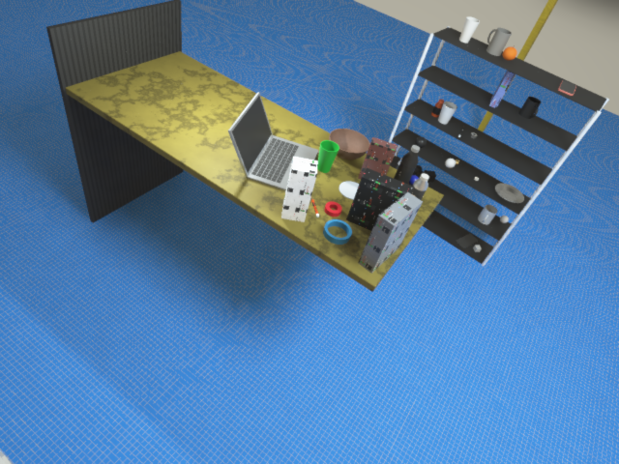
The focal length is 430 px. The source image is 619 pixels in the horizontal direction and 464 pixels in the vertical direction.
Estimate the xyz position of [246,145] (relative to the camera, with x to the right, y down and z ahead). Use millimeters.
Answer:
(-229, -313, 1551)

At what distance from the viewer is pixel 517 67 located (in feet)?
6.87

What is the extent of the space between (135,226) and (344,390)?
137.8 centimetres

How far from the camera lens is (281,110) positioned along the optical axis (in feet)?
6.39

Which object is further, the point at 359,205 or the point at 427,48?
the point at 427,48

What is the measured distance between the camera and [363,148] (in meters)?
1.80

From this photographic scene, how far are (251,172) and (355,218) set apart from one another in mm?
419

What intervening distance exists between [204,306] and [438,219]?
164.8cm

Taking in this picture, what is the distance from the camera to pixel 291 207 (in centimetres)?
142.2

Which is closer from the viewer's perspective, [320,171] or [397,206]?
[397,206]

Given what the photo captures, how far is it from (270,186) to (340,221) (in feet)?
0.97

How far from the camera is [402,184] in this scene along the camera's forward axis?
1395 mm

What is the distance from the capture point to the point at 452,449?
71.61 inches

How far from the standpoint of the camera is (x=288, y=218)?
1.46 meters

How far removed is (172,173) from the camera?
2.62m

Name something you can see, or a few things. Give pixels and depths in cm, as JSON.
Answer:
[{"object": "laptop", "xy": [264, 147], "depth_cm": 169.8}, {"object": "cup", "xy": [327, 156], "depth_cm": 161.9}, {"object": "bowl", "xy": [349, 143], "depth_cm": 183.7}, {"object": "box", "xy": [299, 188], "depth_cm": 136.5}]

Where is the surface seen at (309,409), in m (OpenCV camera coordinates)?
(-0.002, 0.751, 1.814)

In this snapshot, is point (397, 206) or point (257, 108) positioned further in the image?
point (257, 108)
